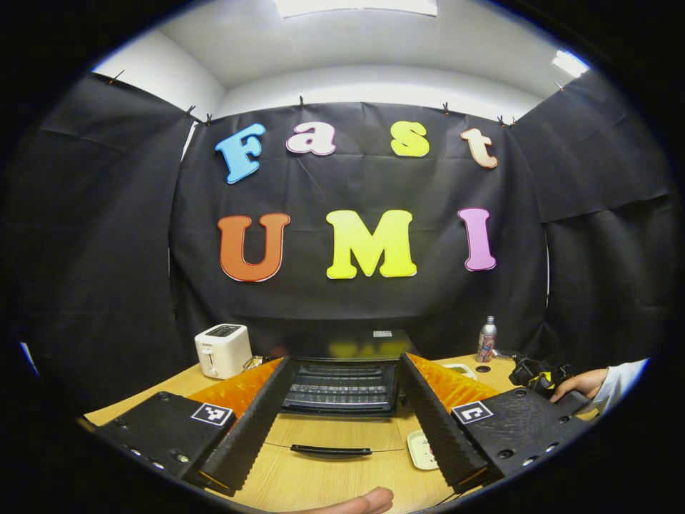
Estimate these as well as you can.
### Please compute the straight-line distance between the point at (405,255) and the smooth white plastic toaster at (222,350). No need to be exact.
69 cm.

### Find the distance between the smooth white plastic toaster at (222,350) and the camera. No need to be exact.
50 cm.

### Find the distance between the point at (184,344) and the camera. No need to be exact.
74 cm.

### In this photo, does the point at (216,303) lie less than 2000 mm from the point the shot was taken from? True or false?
True.

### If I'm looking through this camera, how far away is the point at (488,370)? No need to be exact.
49 cm.

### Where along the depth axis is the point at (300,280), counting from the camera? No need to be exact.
79 cm.

